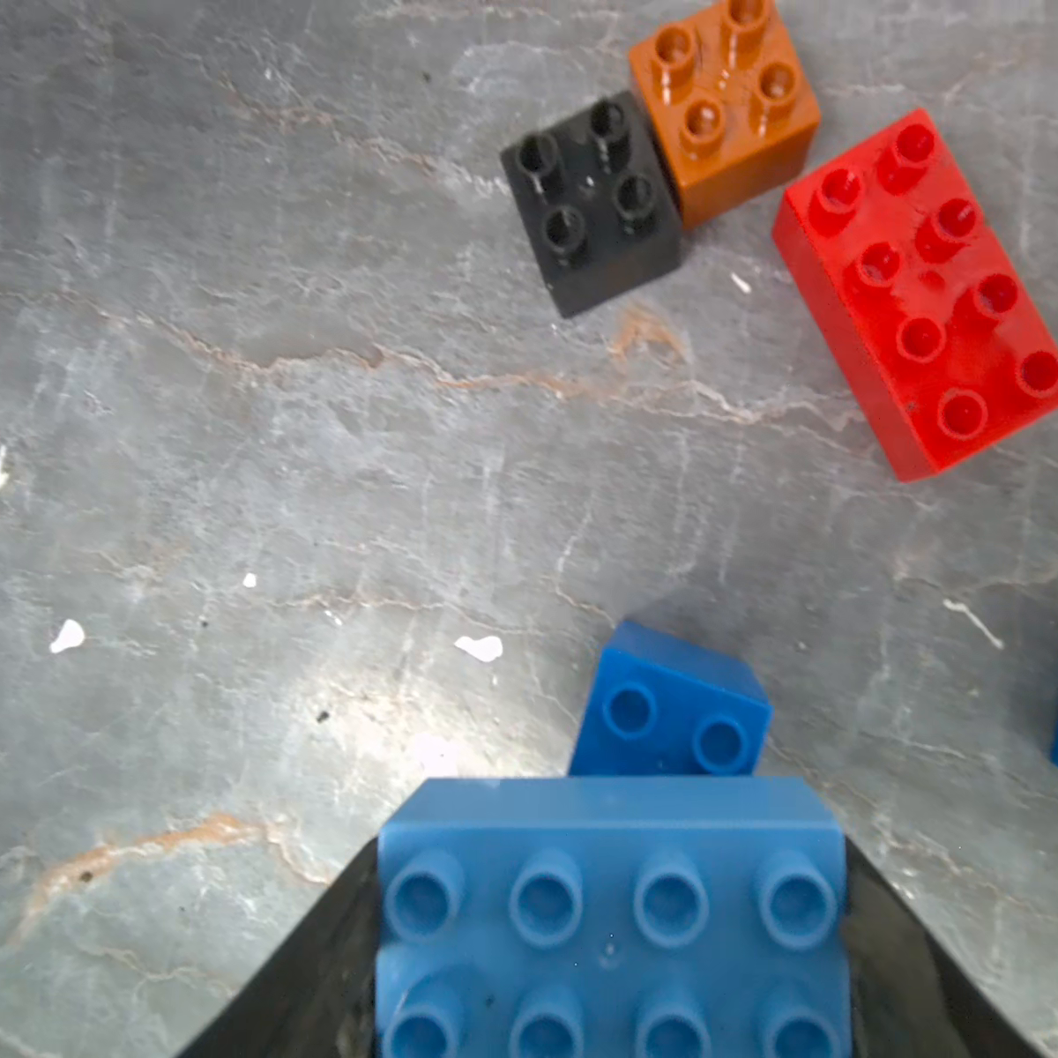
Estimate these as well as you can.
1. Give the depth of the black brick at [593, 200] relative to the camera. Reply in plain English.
About 5.0in.
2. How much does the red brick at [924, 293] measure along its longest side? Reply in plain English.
Around 2.4in, longest side.
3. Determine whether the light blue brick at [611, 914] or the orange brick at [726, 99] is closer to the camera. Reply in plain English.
The light blue brick, by the look of it.
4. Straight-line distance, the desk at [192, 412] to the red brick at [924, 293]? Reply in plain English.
About 7.1in apart.
